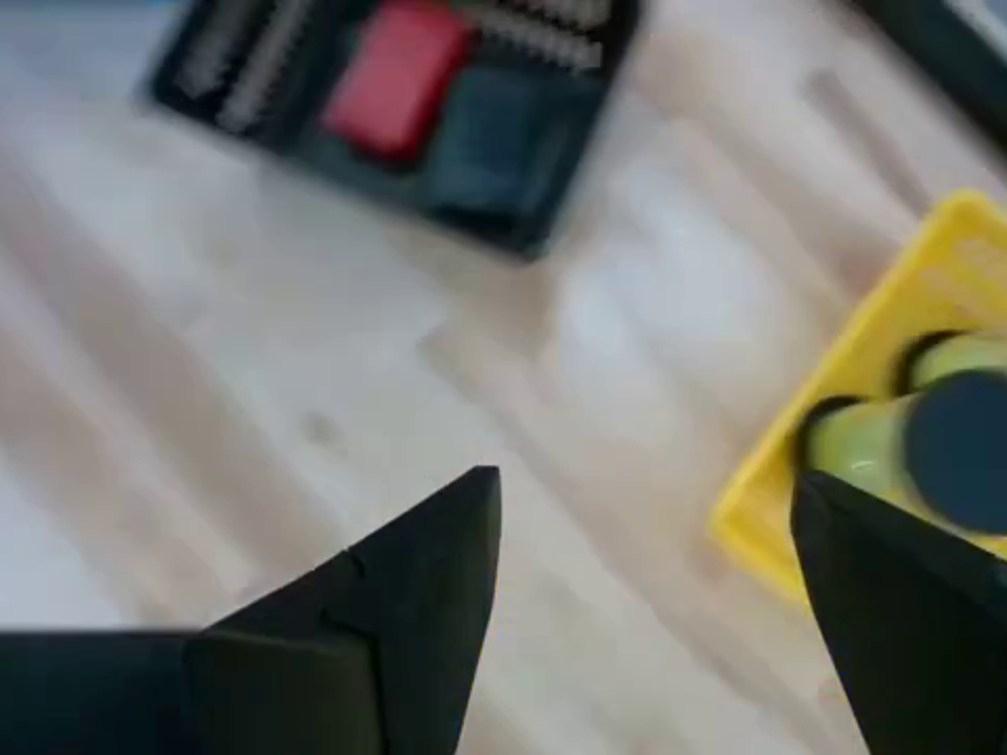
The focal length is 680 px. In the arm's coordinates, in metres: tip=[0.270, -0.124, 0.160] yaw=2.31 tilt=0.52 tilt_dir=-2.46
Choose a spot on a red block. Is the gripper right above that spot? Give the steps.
Red block: at (380, 114)
Going straight down, the gripper lands at: (597, 491)
Gap right in the image ≈ -0.090 m
Gap up in the image ≈ 0.152 m
Image right, in the arm's axes = (cos(yaw), sin(yaw)) = (cos(2.31), sin(2.31)) = (-0.674, 0.739)
Image up, in the arm's axes = (-sin(yaw), cos(yaw)) = (-0.739, -0.674)
Move = gap right * image right + gap up * image up = -0.090 * (-0.674, 0.739) + 0.152 * (-0.739, -0.674) = (-0.052, -0.169) m
New position = tip + move = (0.270, -0.124) + (-0.052, -0.169) = (0.218, -0.293) m
Distance to move = sqrt((-0.052)^2 + (-0.169)^2) = 0.177 m
Lined up (within 0.02 m)? 0.177 >= 0.02, so no
